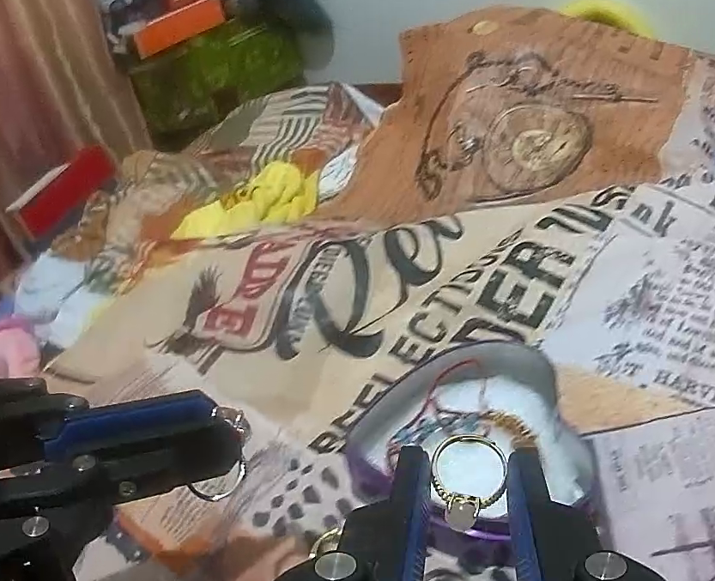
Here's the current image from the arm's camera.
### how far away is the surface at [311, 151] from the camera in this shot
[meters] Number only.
1.030

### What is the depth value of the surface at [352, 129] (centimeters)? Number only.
106.8

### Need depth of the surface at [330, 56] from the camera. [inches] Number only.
69.8

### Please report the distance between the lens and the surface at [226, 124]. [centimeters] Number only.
123.5

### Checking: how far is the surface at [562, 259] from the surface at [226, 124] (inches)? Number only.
43.2

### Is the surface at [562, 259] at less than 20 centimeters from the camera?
Nope

